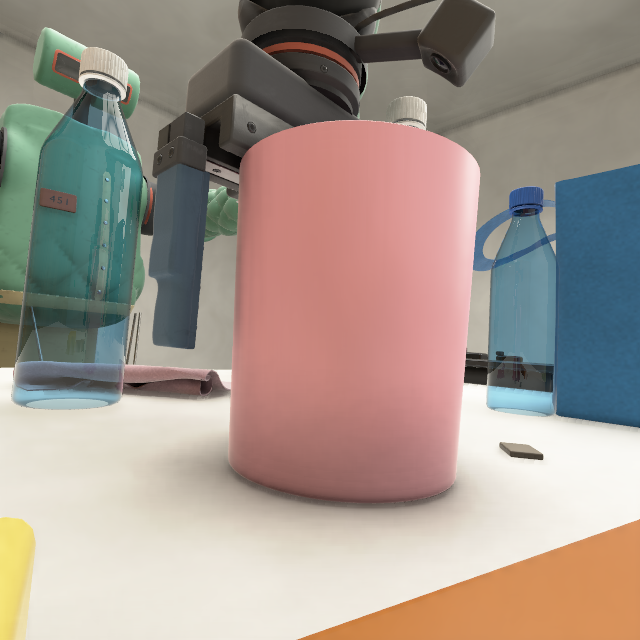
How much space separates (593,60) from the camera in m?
2.173

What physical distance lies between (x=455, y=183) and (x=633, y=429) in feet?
1.064

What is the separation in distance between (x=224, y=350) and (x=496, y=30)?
8.784ft

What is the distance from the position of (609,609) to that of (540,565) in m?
0.013

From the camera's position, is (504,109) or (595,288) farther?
(504,109)

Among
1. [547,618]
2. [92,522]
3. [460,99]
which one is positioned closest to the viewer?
[547,618]

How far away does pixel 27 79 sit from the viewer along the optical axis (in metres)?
2.335

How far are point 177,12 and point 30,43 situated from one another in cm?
99.0

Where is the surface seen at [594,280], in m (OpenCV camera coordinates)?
(0.259, -0.037, 0.381)

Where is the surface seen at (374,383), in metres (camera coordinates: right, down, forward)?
(0.018, 0.021, 0.136)

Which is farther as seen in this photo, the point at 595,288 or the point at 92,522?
the point at 595,288

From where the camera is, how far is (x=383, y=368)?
0.136m

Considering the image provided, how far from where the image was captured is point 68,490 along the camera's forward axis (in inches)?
5.18

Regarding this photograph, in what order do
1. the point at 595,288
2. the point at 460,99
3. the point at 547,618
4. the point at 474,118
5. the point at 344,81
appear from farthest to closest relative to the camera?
the point at 474,118
the point at 460,99
the point at 595,288
the point at 344,81
the point at 547,618

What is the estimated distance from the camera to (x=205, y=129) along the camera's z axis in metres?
0.179

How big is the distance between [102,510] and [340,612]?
0.257 ft

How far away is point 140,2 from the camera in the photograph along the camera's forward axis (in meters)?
1.986

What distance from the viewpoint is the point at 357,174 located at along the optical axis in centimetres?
13.8

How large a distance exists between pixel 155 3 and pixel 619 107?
2486 mm

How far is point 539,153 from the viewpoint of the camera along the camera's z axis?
247.0 centimetres

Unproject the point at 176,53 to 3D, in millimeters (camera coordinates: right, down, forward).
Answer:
(-826, -1535, 2325)

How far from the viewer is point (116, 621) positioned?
0.239 ft
